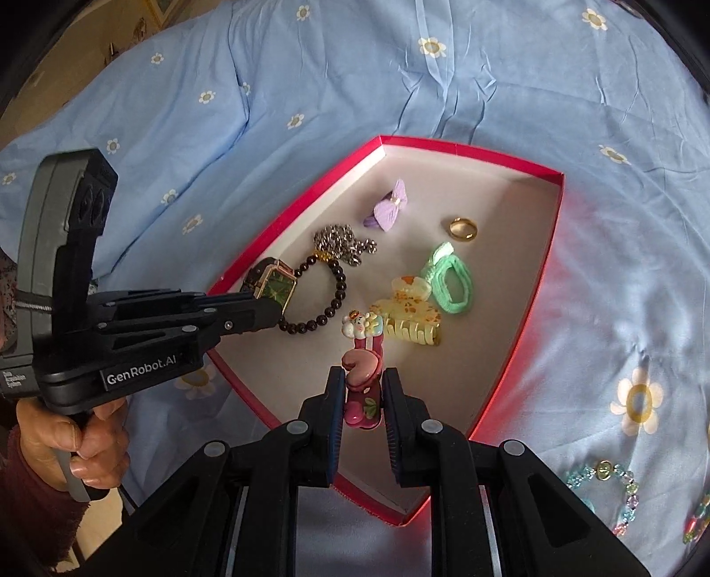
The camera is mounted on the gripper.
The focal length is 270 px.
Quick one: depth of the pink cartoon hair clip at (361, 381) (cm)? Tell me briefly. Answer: 11.0 centimeters from the camera.
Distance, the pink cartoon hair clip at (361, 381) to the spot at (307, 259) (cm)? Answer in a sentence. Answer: It comes to 14.0 centimeters.
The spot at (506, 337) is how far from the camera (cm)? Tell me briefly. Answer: Roughly 14.4 centimeters from the viewpoint.
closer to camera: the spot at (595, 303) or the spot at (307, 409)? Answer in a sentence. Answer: The spot at (307, 409) is nearer the lens.
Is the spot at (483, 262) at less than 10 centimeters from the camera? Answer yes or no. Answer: no
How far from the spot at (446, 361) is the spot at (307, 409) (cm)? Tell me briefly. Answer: roughly 9.3 centimeters
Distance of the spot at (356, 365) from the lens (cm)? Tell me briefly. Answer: 11.8 centimeters or so.
